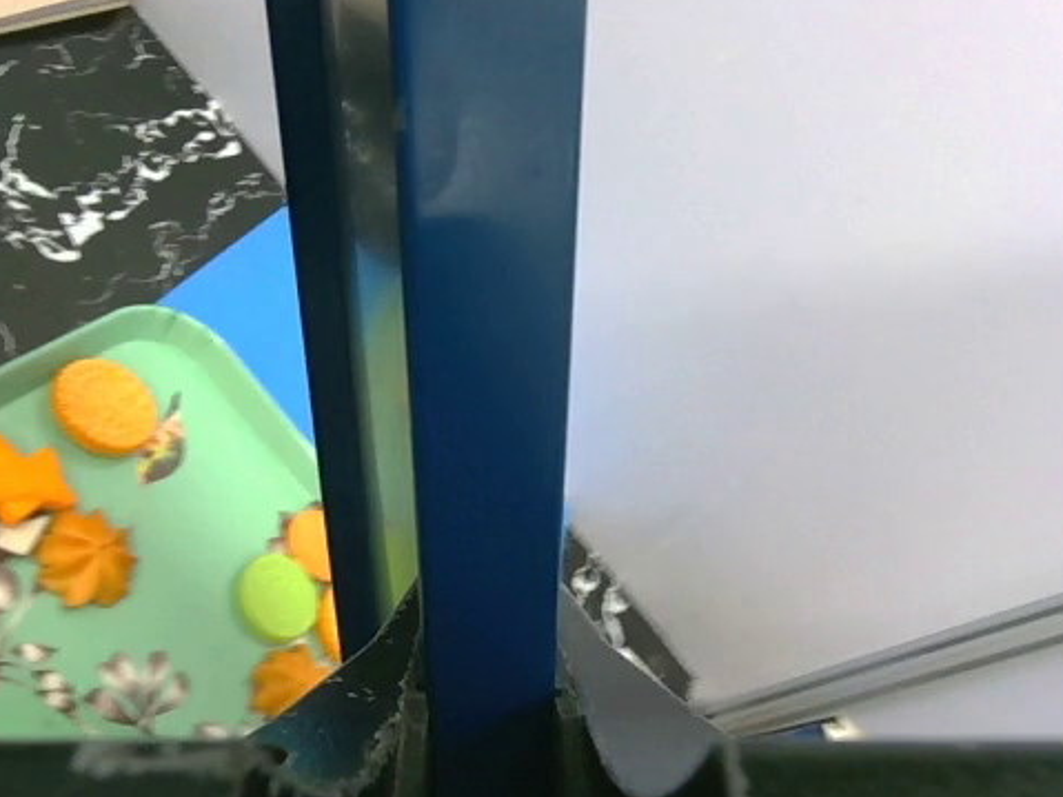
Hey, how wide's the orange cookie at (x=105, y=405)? 4.6 cm
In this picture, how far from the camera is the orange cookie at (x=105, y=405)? 39.2 cm
